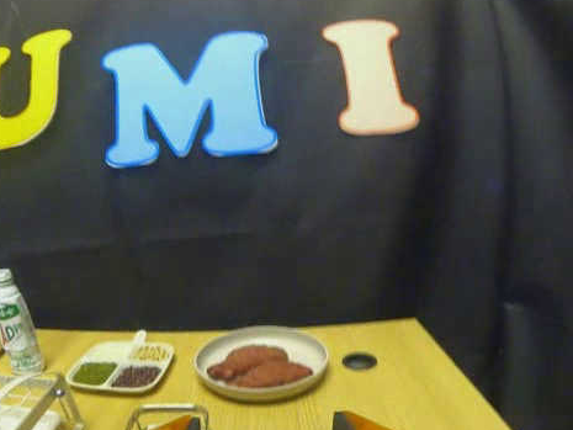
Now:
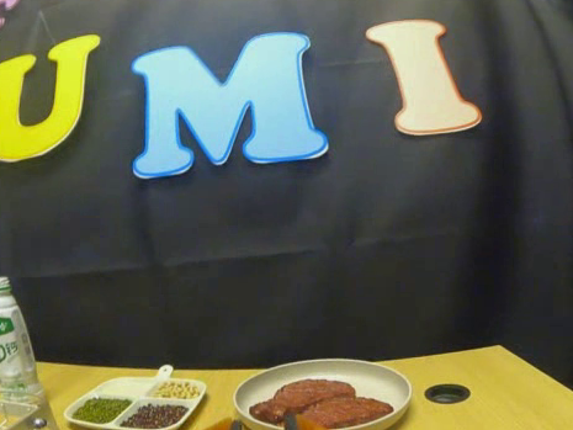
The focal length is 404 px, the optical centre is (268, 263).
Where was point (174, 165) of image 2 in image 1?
[142, 156]
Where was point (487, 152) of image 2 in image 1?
[425, 146]
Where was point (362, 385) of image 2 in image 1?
[293, 350]
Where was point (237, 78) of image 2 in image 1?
[199, 76]
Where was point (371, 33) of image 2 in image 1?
[328, 33]
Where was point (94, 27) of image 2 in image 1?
[65, 20]
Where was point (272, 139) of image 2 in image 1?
[229, 135]
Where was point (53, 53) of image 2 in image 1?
[27, 46]
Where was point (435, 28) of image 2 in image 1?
[389, 31]
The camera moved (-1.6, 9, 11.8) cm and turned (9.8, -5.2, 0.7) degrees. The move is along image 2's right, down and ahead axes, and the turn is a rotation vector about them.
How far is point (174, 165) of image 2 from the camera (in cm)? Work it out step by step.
In image 1: (142, 156)
Lens distortion: too large to triangulate
Depth ≈ 67.2 cm
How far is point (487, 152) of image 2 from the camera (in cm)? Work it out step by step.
In image 1: (425, 146)
Lens distortion: too large to triangulate
Depth ≈ 61.5 cm
